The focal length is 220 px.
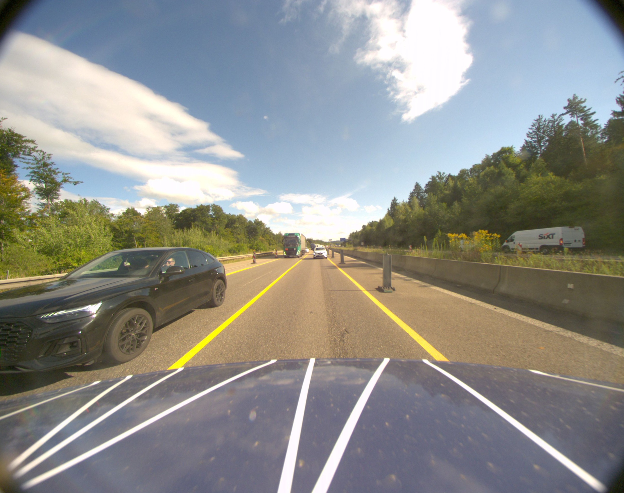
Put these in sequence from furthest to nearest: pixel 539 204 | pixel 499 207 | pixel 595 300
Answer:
pixel 499 207 > pixel 539 204 > pixel 595 300

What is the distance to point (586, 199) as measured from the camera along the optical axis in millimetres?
23874

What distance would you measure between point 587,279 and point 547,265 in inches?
77.1

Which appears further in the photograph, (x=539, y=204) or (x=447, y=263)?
(x=539, y=204)

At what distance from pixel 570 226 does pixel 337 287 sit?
29.8 m

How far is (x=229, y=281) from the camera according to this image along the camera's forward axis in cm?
1123

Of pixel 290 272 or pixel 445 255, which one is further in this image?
pixel 290 272

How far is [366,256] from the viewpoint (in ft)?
81.2

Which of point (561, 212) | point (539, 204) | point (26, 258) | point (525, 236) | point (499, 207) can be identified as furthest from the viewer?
point (499, 207)

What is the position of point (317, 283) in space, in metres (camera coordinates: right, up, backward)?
(0.20, -1.56, -9.87)

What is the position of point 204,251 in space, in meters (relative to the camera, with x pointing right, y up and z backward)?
(-20.51, -0.54, -41.35)

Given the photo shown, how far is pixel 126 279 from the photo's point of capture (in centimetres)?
462

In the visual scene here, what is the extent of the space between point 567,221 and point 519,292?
2789cm

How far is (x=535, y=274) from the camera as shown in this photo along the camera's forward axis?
17.9 feet

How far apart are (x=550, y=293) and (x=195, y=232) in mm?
55098

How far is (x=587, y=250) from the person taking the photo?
858 inches

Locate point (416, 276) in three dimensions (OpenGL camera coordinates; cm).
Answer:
(523, -142, -1106)

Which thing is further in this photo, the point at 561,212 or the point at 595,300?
the point at 561,212

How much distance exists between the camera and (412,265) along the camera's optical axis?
12479 mm

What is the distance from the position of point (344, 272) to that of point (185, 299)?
10.3 meters

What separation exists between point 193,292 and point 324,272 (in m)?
10.0

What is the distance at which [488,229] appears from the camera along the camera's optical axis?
33734mm

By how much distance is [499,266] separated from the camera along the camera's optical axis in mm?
6667
